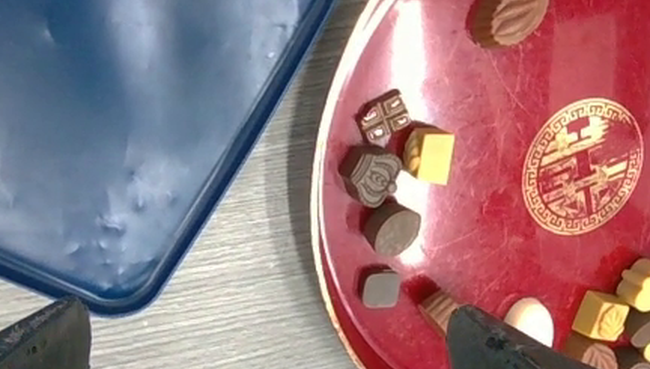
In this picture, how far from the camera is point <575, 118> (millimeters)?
Somewhere near 333 millimeters.
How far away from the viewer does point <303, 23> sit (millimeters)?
That's 281 millimeters.
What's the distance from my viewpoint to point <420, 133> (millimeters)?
Its depth is about 295 millimeters.
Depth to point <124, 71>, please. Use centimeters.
Estimated at 26.4 centimeters.
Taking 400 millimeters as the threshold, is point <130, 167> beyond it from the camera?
No.
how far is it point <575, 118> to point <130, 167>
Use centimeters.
21.6 centimeters or so.
